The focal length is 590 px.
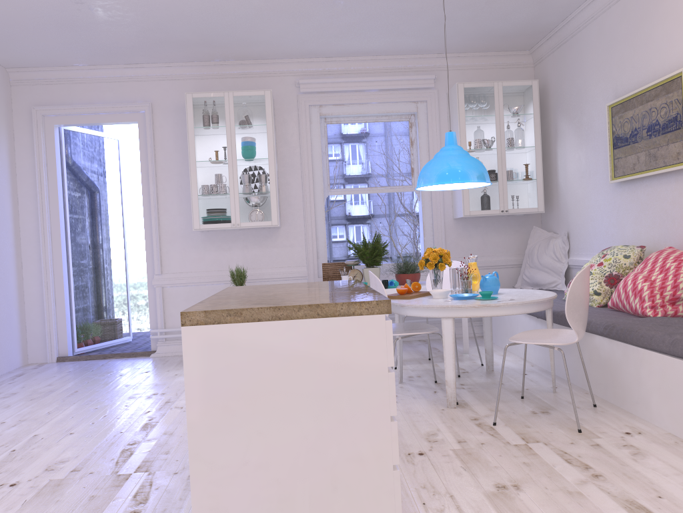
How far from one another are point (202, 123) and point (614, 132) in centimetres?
361

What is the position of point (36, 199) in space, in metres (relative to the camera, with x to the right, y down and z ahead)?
(-3.06, -0.57, 5.92)

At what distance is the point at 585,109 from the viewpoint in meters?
5.17

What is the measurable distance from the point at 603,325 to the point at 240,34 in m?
3.82

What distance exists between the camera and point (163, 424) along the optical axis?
3.57 meters

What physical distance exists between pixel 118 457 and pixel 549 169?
15.7ft

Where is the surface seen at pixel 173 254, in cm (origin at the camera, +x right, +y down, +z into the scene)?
(-171, -2, 602)

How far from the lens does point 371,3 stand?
4.72m

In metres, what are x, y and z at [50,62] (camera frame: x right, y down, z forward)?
(-2.81, -1.87, 5.71)

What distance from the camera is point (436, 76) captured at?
6.04 meters

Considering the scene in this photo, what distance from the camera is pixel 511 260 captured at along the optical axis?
6216 mm

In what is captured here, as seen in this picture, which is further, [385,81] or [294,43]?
[385,81]

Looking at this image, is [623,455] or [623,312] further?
[623,312]

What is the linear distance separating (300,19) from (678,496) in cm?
430

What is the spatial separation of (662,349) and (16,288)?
556 centimetres

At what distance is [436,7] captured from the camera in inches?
192

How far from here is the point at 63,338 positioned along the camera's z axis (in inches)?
237

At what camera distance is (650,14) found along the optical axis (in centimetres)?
415

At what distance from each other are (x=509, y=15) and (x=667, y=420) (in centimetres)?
363

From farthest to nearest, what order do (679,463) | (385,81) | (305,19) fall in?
(385,81), (305,19), (679,463)

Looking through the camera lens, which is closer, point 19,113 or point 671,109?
point 671,109

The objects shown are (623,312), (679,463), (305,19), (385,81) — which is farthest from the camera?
(385,81)

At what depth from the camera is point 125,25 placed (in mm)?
4888
